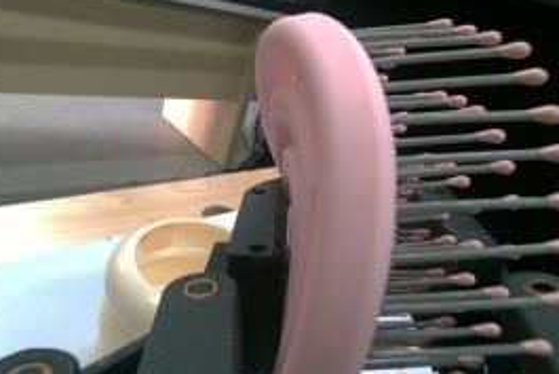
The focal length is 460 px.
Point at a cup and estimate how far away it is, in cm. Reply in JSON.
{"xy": [157, 265], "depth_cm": 30.3}
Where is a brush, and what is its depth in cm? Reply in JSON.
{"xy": [325, 244], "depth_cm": 5.5}
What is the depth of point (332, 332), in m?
0.06
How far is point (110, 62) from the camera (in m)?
1.54
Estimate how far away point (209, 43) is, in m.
1.75
